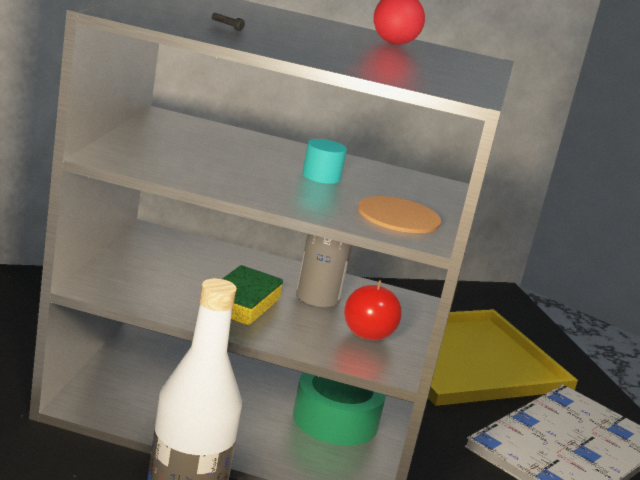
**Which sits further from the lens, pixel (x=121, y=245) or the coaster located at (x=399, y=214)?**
Pixel (x=121, y=245).

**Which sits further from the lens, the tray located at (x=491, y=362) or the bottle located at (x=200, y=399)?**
The tray.

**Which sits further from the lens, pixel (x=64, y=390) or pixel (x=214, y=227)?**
Pixel (x=214, y=227).

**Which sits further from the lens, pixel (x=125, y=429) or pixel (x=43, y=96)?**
Pixel (x=43, y=96).

